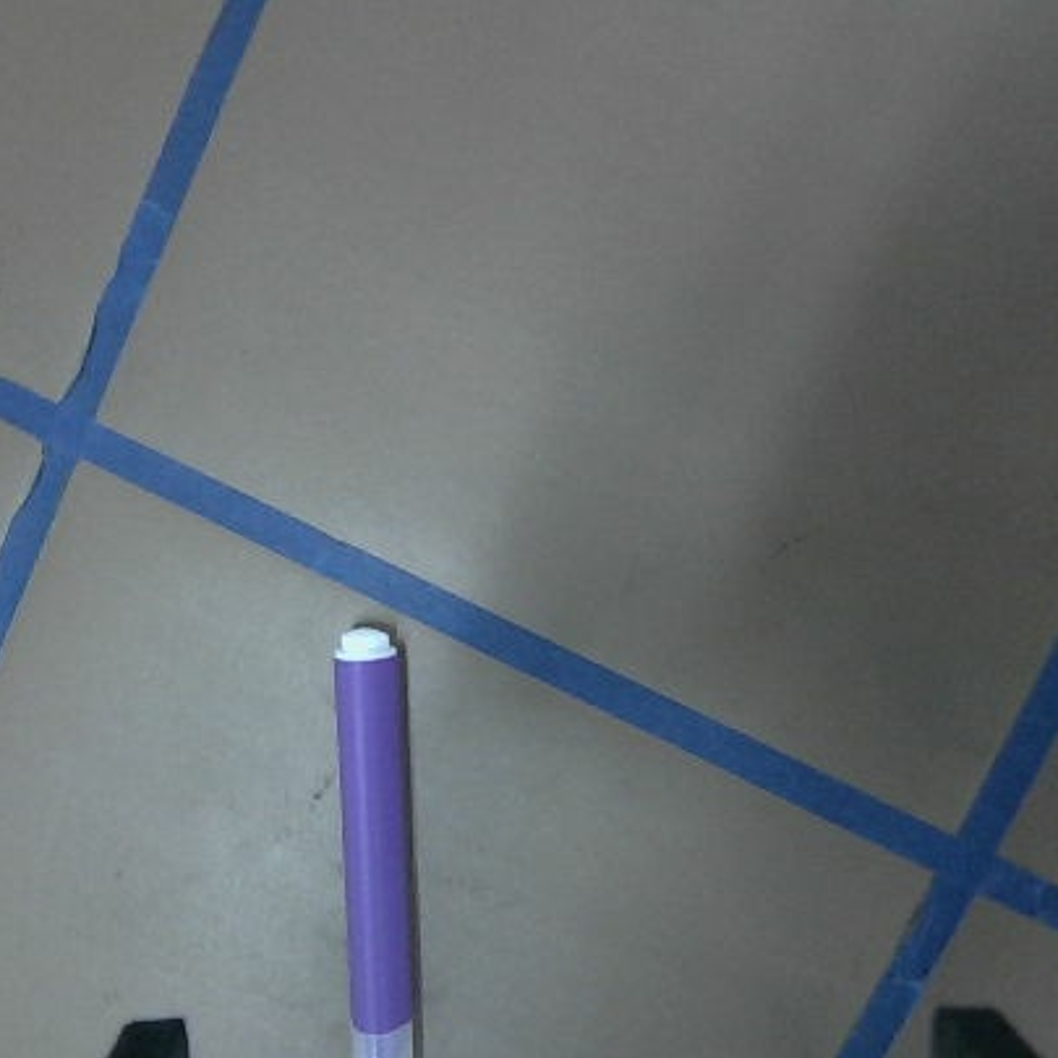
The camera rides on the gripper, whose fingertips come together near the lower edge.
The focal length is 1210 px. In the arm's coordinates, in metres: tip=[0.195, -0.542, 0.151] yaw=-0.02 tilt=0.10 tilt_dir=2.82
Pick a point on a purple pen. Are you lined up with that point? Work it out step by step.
Purple pen: at (367, 659)
Spot straight below the gripper: (570, 791)
Gap right in the picture ≈ -0.048 m
Gap up in the picture ≈ 0.035 m
Picture right, in the arm's axes = (cos(yaw), sin(yaw)) = (cos(-0.02), sin(-0.02)) = (1.000, -0.020)
Picture up, in the arm's axes = (-sin(yaw), cos(yaw)) = (0.020, 1.000)
Move = gap right × picture right + gap up × picture up = -0.048 × (1.000, -0.020) + 0.035 × (0.020, 1.000) = (-0.047, 0.036) m
Goal = tip + move = (0.195, -0.542) + (-0.047, 0.036) = (0.148, -0.506) m
Length of the move = √((-0.047)² + 0.036²) = 0.059 m
Lined up (within 0.02 m)? 0.059 ≥ 0.02, so no
